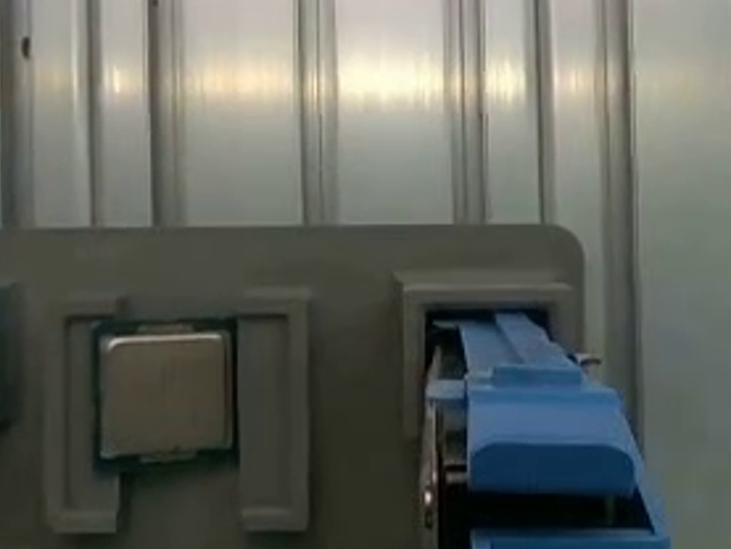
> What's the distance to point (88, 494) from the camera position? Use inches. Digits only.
10.6
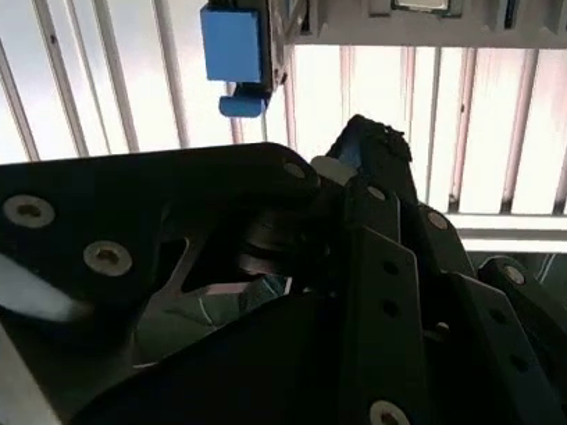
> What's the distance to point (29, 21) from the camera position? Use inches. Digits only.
14.8
